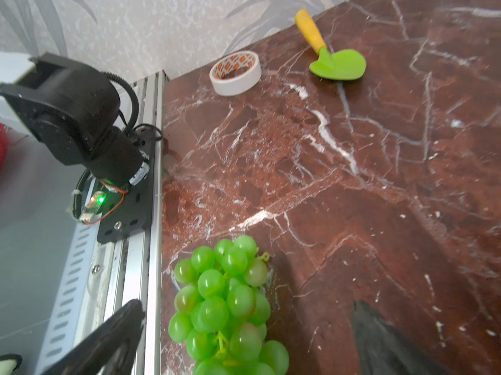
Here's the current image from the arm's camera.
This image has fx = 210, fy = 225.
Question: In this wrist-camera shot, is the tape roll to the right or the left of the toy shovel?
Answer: left

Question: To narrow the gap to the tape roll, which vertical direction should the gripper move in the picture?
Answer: up

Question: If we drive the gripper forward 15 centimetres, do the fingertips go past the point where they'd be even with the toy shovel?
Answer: no

